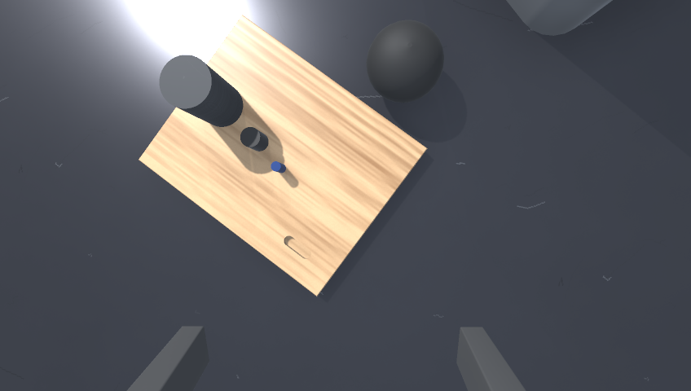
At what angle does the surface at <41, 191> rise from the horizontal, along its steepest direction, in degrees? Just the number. 0
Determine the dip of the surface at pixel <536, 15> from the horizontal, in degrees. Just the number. 90
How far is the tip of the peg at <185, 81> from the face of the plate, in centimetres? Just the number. 4.1
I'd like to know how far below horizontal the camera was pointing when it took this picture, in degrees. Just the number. 87
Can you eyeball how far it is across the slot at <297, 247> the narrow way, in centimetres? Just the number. 0.6
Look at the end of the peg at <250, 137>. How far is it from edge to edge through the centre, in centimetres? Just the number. 1.2
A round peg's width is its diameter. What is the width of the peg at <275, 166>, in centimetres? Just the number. 0.6
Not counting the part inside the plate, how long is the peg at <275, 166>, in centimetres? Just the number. 1.3
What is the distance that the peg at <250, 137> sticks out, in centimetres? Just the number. 1.6
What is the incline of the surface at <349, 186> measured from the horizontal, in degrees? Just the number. 0
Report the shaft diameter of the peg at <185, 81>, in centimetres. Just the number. 2.7
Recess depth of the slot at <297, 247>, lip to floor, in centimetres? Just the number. 0.3
